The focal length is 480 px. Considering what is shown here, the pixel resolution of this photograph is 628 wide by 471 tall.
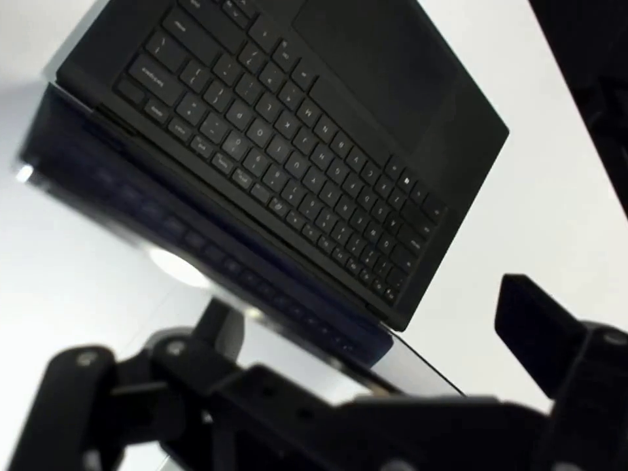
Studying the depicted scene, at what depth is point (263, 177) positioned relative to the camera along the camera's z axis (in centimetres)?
33.2

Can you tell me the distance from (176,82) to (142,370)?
222 millimetres

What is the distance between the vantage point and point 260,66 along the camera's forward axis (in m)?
0.318

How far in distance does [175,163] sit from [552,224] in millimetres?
460

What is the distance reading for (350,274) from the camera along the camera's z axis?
0.393 meters

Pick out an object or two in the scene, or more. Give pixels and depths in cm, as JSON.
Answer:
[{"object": "hinge", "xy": [240, 213], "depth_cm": 32.6}]

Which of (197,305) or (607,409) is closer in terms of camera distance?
(607,409)

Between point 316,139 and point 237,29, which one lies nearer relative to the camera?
point 237,29

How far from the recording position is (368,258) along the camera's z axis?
402 millimetres

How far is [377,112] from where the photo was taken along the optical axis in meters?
0.384

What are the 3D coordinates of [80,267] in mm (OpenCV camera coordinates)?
(-142, 19, 283)

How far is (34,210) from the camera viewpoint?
0.867ft

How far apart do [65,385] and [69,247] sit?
0.686ft

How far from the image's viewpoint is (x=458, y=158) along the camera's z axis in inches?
17.77

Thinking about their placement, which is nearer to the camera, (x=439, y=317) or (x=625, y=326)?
(x=439, y=317)

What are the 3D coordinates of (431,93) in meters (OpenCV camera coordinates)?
(0.099, -0.120, 0.417)

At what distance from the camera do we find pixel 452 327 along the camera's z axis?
0.503 m

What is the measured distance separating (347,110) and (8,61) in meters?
0.223
